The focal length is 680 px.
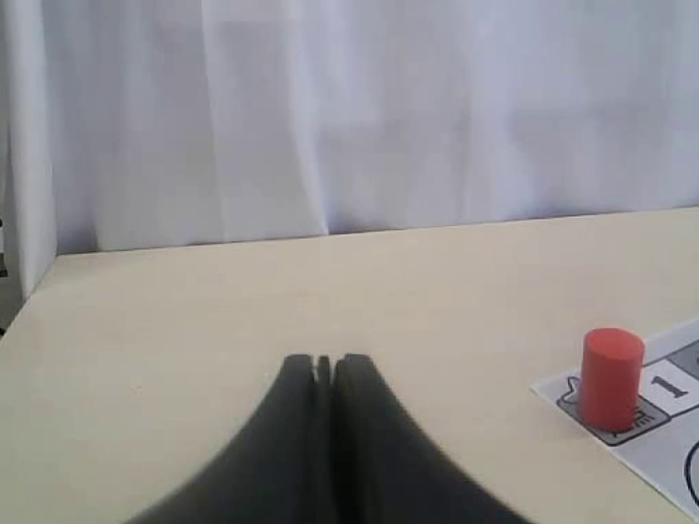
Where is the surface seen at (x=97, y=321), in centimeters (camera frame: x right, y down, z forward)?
(-21.0, 5.0, 56.5)

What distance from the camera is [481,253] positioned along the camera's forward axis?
0.644 meters

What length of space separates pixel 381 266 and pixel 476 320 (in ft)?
0.397

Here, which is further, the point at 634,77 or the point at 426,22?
the point at 634,77

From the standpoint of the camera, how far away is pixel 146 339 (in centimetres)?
53.7

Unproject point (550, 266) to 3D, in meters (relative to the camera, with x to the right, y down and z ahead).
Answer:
(0.180, 0.004, 0.612)

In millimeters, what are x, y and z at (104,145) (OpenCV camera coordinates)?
(-228, -108, 627)

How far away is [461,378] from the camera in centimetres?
47.4

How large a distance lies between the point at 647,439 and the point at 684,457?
22 millimetres

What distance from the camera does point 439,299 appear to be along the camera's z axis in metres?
0.570

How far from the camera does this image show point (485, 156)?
667 millimetres

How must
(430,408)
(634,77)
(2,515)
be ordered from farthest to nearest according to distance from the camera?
(634,77)
(430,408)
(2,515)

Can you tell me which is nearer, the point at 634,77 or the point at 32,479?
the point at 32,479

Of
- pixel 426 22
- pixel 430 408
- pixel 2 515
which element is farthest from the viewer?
pixel 426 22

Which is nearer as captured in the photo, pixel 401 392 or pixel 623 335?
pixel 623 335

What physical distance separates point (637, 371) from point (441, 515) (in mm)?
376

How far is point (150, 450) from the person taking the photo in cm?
42.4

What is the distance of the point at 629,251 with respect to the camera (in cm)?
63.2

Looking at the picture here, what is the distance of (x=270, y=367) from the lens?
496 mm

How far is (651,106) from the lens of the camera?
662mm

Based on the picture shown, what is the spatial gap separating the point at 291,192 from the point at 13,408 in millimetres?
310

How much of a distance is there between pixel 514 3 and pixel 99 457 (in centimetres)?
49.7

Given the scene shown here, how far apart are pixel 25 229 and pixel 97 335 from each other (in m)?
0.148
